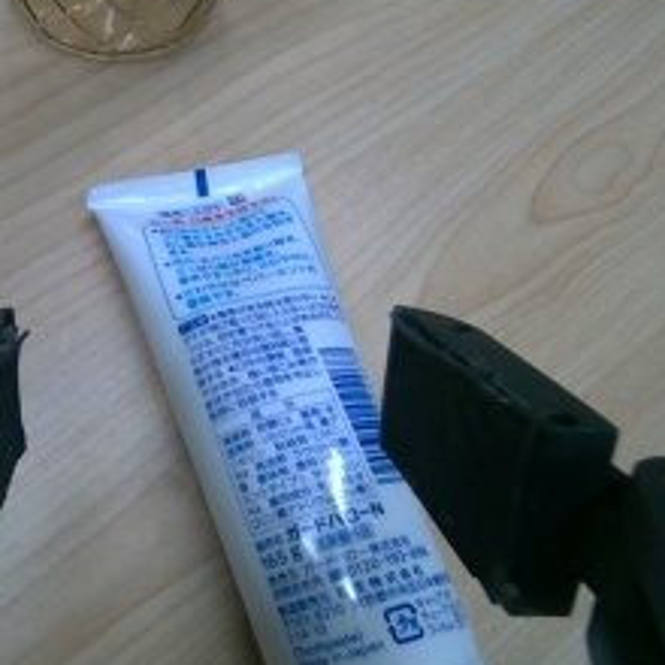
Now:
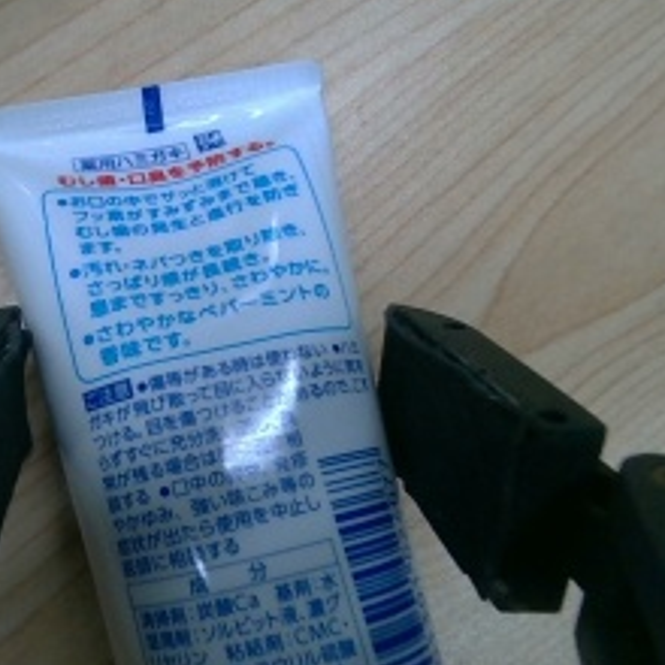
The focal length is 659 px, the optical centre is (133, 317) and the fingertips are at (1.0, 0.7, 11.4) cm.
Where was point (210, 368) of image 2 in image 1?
[251, 306]
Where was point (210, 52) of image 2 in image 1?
[232, 155]
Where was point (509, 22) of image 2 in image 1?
[411, 135]
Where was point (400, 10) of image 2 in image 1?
[344, 130]
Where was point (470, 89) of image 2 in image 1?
[392, 172]
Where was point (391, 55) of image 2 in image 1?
[342, 155]
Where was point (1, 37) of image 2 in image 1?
[104, 148]
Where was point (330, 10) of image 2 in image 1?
[303, 130]
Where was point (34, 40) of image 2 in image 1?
[125, 150]
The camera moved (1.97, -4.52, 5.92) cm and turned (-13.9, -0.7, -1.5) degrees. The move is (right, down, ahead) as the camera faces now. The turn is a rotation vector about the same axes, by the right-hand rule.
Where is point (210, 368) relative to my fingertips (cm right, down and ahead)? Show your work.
Match in image 1: (251, 306)
Lens distortion: small
Without the rotation = (251, 306) rotated by (13.9, 0.7, 1.5) degrees = (266, 145)
Parallax in y = 145 − 368 = -223 px
Pixels from centre = 145 − 317 = -172 px
Depth = (focal length × move down − pixels from centre × move ahead) / parallax = (659 × (-4.52) − (-172) × 5.92) / (-223) = (-2978.68 − (-1018.24)) / (-223) = -1960.44 / (-223) = 8.8 cm
Right of the camera = (x − centre x) × depth / focal length = (210 − 133) × 8.8 / 659 = 1.0 cm
Down from the camera = (y − centre y) × depth / focal length = (368 − 317) × 8.8 / 659 = 0.7 cm
Offset = (right, down, depth) − fingertips = (1.0, 0.7, 8.8) − (1.0, 0.7, 11.4) = (0.0, 0.0, -2.6) cm
Would closing now pinch that exact spot? yes
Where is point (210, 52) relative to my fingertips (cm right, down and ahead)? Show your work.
Match in image 1: (232, 155)
Lens distortion: small
Without the rotation = (232, 155) rotated by (13.9, 0.7, 1.5) degrees = (257, -27)
Parallax in y = -27 − 52 = -79 px
Pixels from centre = -27 − 317 = -344 px
Depth = (focal length × move down − pixels from centre × move ahead) / parallax = (659 × (-4.52) − (-344) × 5.92) / (-79) = (-2978.68 − (-2036.48)) / (-79) = -942.2 / (-79) = 11.9 cm
Right of the camera = (x − centre x) × depth / focal length = (210 − 133) × 11.9 / 659 = 1.4 cm
Down from the camera = (y − centre y) × depth / focal length = (52 − 317) × 11.9 / 659 = -4.8 cm
Offset = (right, down, depth) − fingertips = (1.4, -4.8, 11.9) − (1.0, 0.7, 11.4) = (0.4, -5.5, 0.5) cm
Would closing now pinch that exact spot? no
